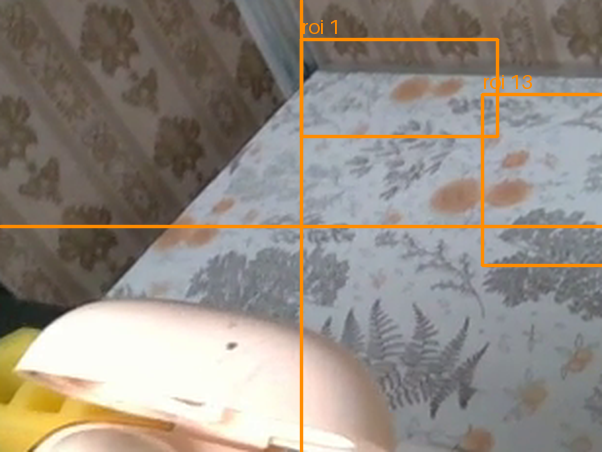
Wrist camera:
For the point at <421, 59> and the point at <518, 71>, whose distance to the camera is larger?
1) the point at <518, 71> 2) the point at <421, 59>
2
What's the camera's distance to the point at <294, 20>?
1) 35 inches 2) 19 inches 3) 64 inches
1
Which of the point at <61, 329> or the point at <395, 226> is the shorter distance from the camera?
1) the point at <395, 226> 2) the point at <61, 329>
2
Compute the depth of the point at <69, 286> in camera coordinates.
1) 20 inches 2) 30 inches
2
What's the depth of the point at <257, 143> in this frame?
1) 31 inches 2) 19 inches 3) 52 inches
1
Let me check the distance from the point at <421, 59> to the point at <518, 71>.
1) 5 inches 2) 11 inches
1
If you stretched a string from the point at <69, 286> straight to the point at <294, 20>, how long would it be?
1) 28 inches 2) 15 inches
2
